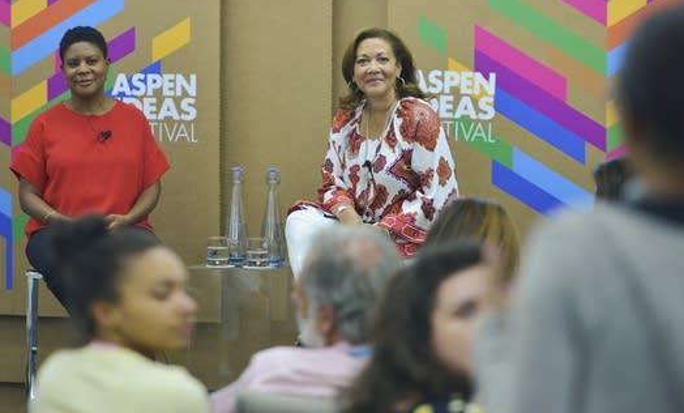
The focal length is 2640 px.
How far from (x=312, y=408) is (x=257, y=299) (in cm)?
581

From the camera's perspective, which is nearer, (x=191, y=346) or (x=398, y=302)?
(x=398, y=302)

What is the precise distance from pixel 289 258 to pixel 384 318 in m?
5.90

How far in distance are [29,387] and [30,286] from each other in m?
0.38

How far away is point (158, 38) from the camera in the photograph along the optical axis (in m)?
10.4

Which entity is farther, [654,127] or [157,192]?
[157,192]

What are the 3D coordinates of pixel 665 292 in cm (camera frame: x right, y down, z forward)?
(32, 8, 258)

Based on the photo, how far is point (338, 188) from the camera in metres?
9.69

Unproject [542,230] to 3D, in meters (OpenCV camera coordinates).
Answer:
(0.20, 0.02, 2.65)

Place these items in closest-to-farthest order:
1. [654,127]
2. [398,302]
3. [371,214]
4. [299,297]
[654,127] < [398,302] < [299,297] < [371,214]

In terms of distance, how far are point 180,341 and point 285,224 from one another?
595 centimetres

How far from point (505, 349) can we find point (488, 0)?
23.9 ft

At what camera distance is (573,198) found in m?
10.2

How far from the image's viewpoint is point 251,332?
32.4ft

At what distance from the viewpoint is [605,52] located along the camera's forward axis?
10.1m

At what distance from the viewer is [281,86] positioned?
34.3 feet

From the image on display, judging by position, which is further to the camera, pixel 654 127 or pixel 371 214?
pixel 371 214

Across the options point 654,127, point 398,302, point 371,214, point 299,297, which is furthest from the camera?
point 371,214

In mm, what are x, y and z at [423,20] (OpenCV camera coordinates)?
(315, -717, 10165)

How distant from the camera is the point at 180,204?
34.4 ft

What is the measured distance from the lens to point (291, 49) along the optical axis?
10403 millimetres

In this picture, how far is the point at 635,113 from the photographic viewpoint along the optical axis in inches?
103

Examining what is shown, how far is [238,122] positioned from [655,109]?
8.03 meters
